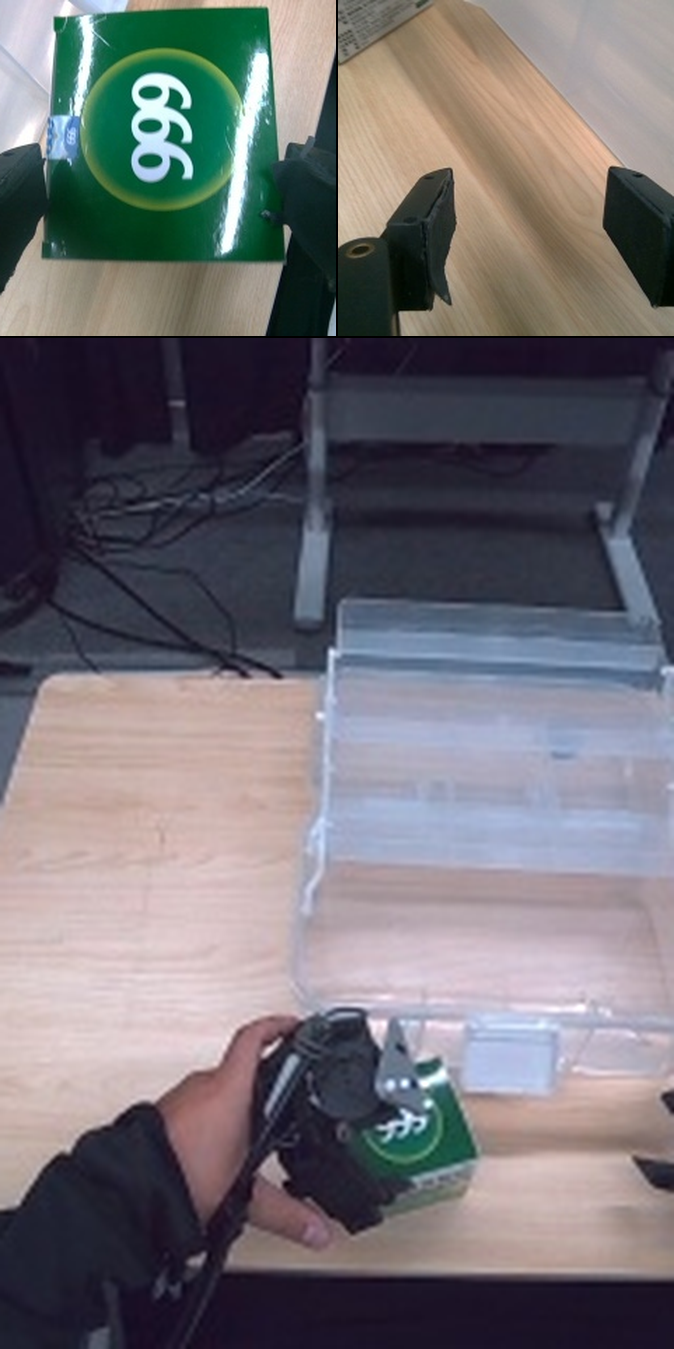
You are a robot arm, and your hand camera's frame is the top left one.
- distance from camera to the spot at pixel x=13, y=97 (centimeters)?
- 18.1 centimeters
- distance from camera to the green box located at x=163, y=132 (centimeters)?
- 10.7 centimeters
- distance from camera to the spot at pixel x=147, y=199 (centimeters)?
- 10.3 centimeters
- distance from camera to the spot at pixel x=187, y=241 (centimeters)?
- 10.1 centimeters
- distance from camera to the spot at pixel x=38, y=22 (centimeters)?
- 19.0 centimeters
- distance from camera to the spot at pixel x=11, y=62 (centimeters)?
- 18.5 centimeters
